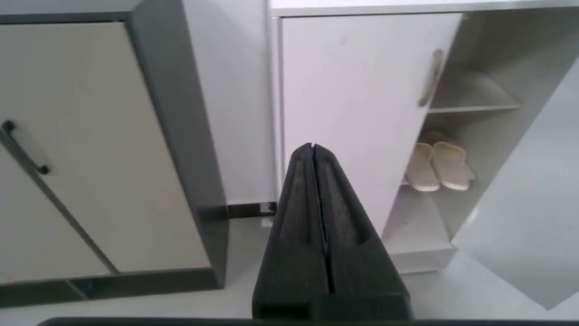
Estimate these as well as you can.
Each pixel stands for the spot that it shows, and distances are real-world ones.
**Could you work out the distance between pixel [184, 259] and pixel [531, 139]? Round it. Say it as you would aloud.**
Seventy-six centimetres.

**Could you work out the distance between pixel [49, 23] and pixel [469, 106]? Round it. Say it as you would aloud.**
Sixty-six centimetres.

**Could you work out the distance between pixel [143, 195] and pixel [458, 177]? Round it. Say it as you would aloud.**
Sixty-six centimetres.

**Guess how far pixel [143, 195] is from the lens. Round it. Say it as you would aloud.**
Fifty-four centimetres.

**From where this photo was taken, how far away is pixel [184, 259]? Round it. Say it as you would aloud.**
Seventy centimetres.

